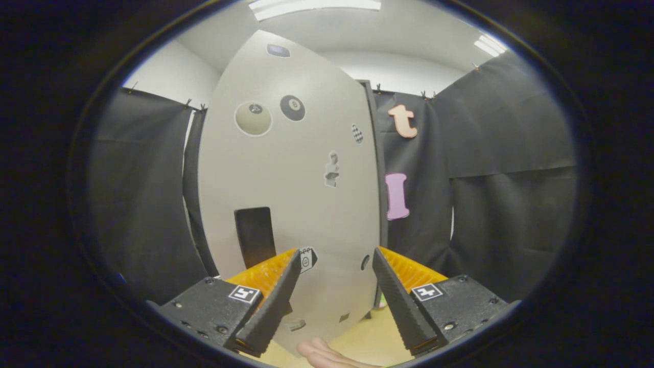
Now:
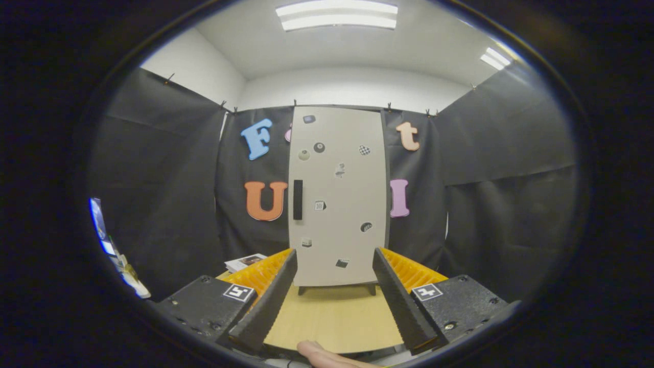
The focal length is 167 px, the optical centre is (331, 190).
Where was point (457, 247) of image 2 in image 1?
[464, 248]
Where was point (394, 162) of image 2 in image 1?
[388, 152]
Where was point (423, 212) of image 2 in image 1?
[425, 210]
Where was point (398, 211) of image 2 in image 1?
[396, 212]
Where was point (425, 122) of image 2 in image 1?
[422, 105]
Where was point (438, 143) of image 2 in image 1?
[438, 130]
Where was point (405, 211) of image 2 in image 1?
[405, 212]
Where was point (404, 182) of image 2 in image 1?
[402, 176]
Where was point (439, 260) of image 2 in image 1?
[444, 262]
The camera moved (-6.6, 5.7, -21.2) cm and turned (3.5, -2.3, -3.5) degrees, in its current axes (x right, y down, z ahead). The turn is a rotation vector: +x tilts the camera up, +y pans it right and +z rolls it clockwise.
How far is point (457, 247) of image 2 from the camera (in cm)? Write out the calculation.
In image 1: (464, 248)
Lens distortion: too large to triangulate
Depth ≈ 95.7 cm
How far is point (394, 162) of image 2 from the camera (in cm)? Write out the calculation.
In image 1: (388, 152)
Lens distortion: too large to triangulate
Depth ≈ 119.1 cm
